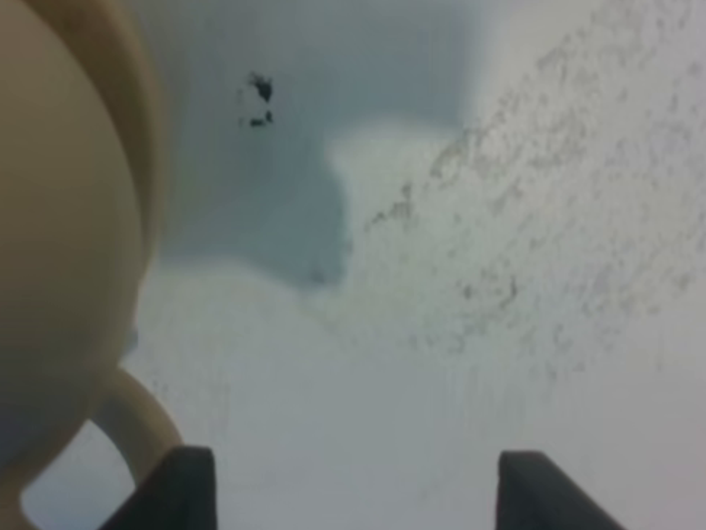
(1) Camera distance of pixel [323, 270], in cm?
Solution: about 17.2 cm
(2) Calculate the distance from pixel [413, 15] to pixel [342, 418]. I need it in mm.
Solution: about 87 mm
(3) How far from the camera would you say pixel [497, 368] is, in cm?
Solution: about 18.7 cm
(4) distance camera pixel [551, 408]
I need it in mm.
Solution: about 195 mm
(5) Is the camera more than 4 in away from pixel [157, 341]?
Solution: yes
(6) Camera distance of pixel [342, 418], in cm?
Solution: about 19.2 cm
